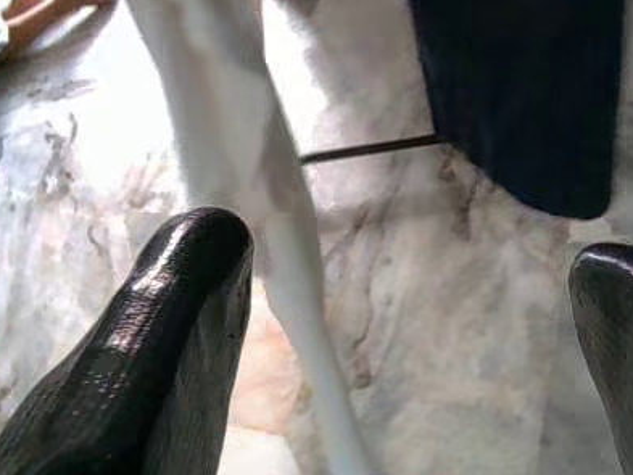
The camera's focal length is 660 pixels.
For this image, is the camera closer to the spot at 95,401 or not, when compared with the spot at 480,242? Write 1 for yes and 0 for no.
1

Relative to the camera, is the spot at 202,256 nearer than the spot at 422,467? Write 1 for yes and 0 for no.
1

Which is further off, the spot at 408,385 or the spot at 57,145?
The spot at 57,145

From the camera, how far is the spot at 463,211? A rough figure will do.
100 centimeters

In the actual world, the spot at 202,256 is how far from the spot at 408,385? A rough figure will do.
80 centimeters

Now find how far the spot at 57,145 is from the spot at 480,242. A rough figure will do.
81 centimeters

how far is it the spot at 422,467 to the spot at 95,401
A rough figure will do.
78 centimeters

